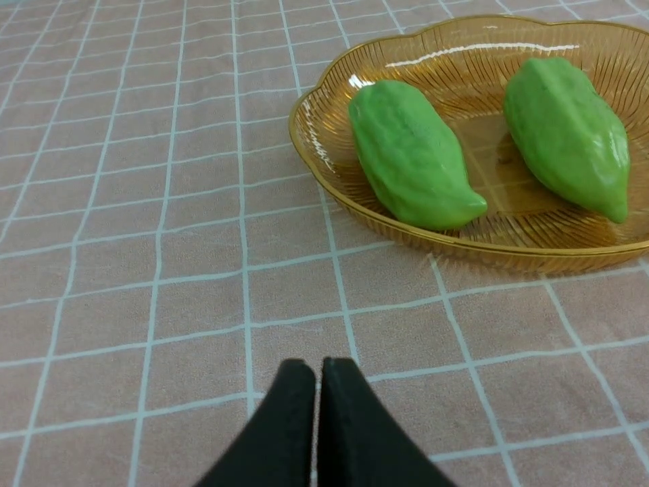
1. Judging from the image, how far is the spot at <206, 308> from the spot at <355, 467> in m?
0.230m.
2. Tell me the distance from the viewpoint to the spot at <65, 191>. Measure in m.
0.388m.
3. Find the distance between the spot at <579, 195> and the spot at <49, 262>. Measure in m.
0.283m.
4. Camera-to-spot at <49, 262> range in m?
0.336m.
